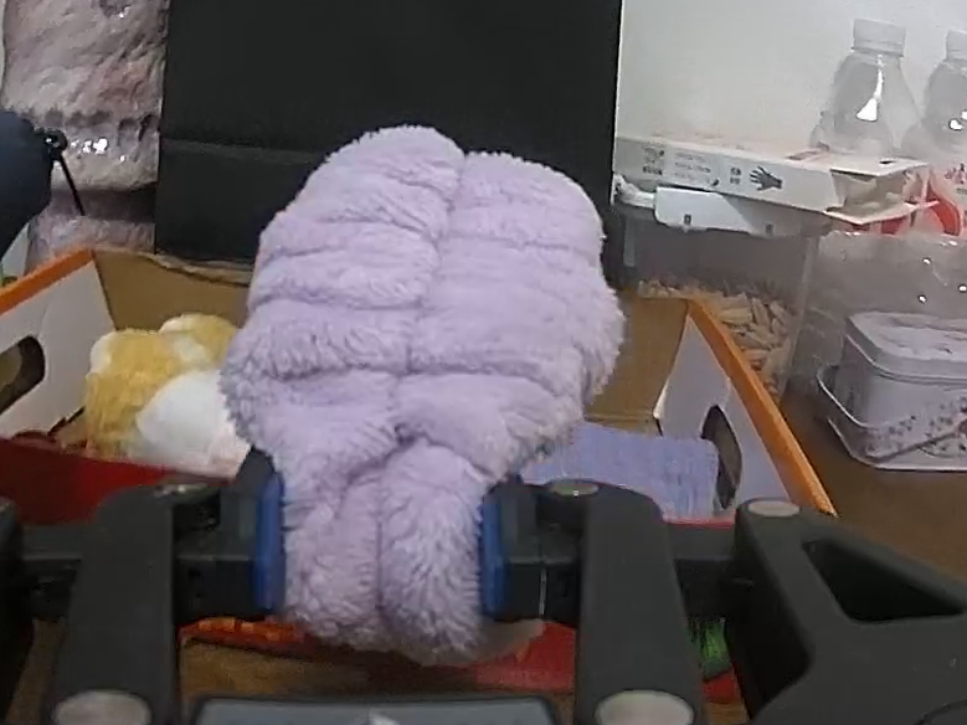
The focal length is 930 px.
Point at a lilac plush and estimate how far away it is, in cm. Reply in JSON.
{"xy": [433, 327], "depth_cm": 12.9}
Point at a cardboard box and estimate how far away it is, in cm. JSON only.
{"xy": [682, 376], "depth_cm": 43.8}
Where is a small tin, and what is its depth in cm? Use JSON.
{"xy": [922, 394], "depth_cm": 40.5}
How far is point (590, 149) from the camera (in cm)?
45.3
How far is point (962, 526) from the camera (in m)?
0.35
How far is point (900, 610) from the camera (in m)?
0.07
